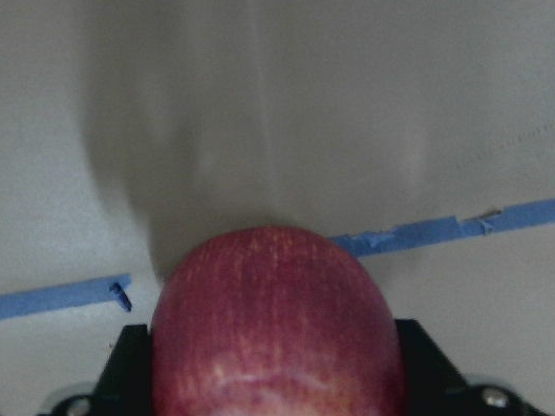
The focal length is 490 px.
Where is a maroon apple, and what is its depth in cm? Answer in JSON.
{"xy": [273, 324], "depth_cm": 11.3}
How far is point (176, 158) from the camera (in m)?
0.146
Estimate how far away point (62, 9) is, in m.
0.127
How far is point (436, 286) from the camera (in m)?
0.174
